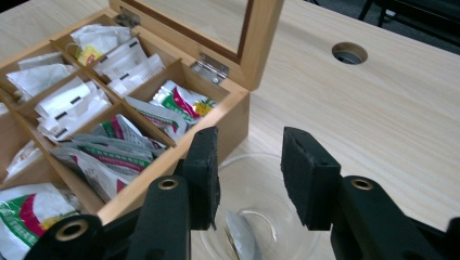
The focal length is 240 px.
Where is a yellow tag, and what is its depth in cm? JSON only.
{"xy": [88, 54], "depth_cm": 26.1}
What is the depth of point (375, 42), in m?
0.351
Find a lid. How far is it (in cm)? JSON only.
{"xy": [220, 29], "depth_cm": 38.2}
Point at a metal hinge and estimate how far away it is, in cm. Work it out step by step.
Position in the image: (209, 68)
Opposite edges: (206, 77), (215, 60)
Apparent size = sqrt((215 - 206)**2 + (77 - 60)**2) = 19 px
Physical size ~ 1.8 cm
Distance = focal length * physical size / apparent size = 240 * 1.8 / 19 = 22.7 cm
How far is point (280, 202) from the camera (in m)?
0.227
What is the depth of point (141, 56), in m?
0.264
